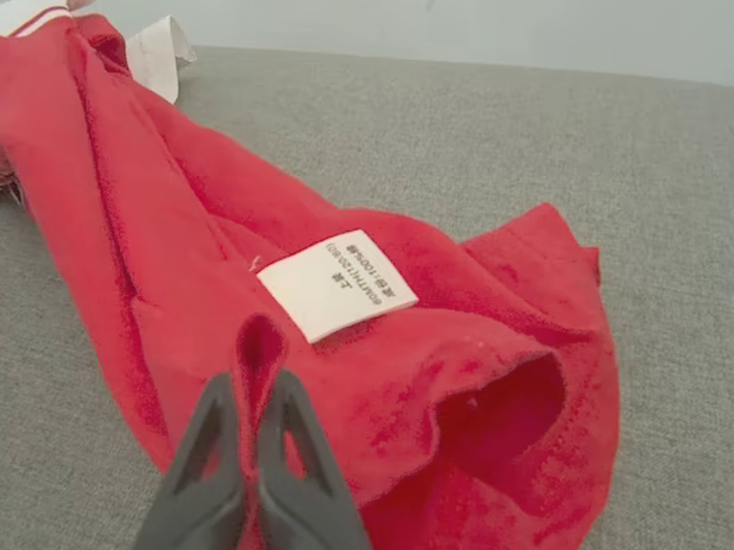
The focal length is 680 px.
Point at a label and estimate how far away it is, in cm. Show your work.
Location: (338, 285)
Endpoints: (282, 306), (392, 264)
Size in pixels = √((392 - 282)² + (306 - 264)²) = 118 px
True size ≈ 3.0 cm
Distance from the camera = focal length · true size / size in pixels = 680 · 3.0 / 118 = 17.3 cm
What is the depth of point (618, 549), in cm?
16.2
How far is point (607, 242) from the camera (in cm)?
24.1
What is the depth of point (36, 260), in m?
0.26
